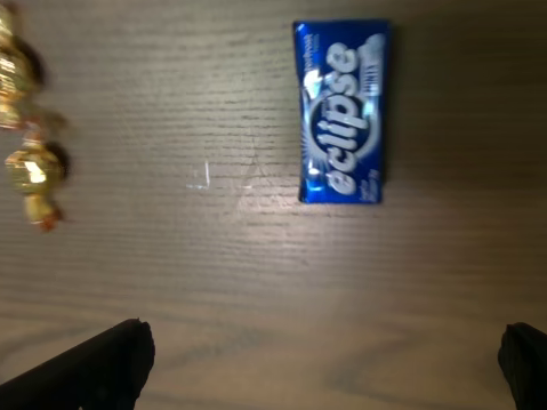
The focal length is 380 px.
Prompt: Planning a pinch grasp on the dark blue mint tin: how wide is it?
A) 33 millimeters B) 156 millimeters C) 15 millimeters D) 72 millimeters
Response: A)

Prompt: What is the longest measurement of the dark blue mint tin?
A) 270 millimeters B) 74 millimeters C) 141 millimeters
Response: B)

